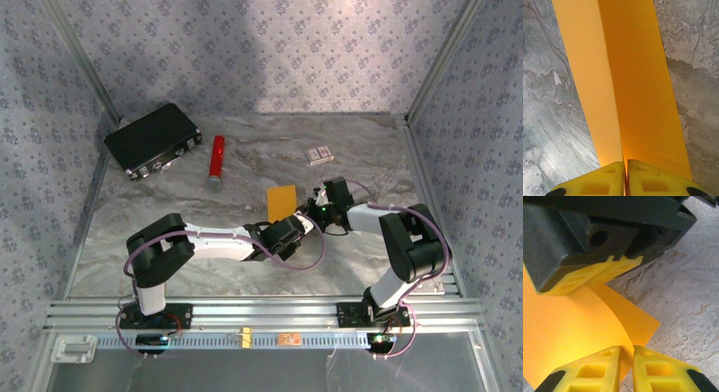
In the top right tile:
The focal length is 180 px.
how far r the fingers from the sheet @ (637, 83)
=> about 4.5cm
